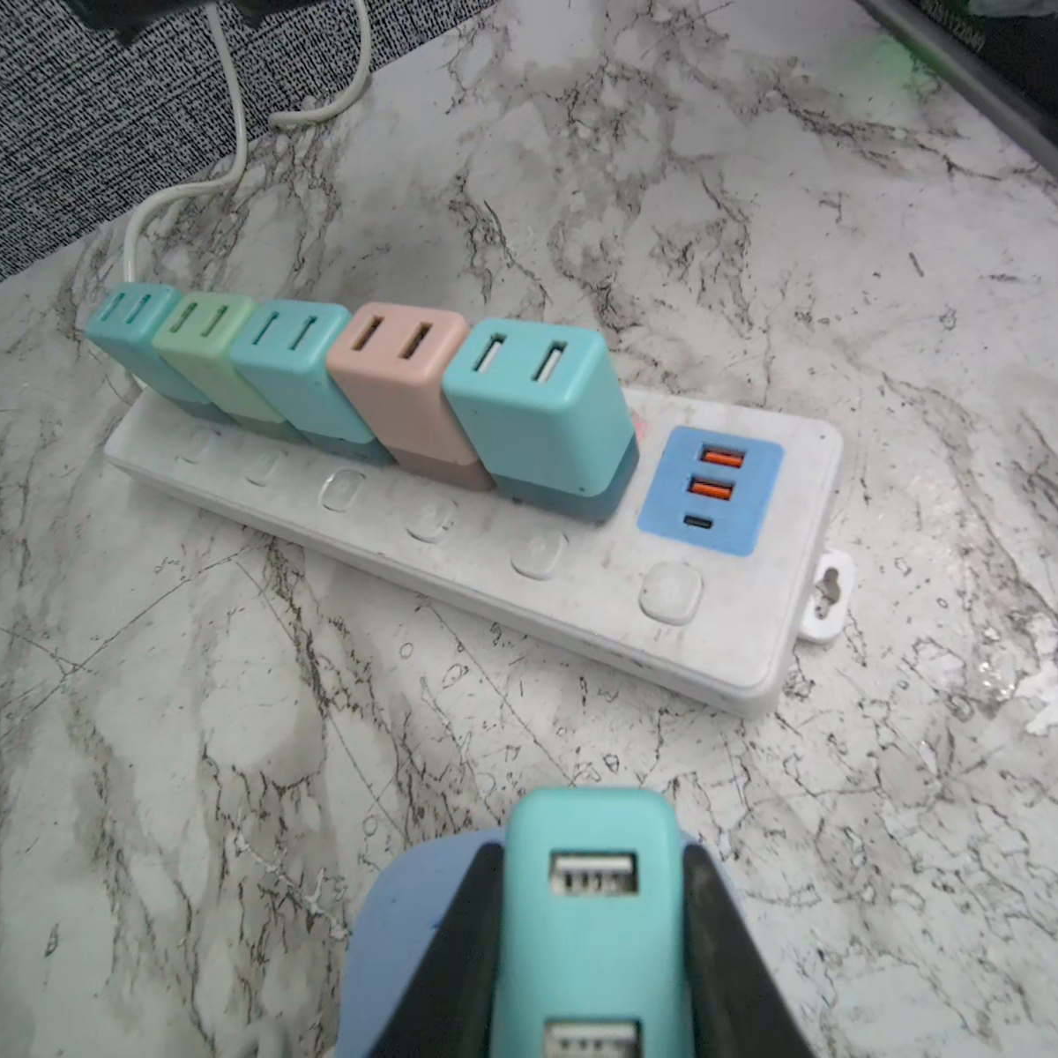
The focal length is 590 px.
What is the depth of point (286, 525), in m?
0.20
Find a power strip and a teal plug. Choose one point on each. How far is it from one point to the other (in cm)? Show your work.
Power strip: at (576, 582), depth ~ 16.4 cm
Teal plug: at (593, 994), depth ~ 6.6 cm
Offset across the image ~ 3.6 cm
Depth offset = 16.4 - 6.6 = 9.8 cm
Total distance = sqrt(offset across the image**2 + depth offset**2) = sqrt(3.6**2 + 9.8**2) = 10.4 cm
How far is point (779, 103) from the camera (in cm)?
26.8
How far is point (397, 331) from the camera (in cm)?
15.8
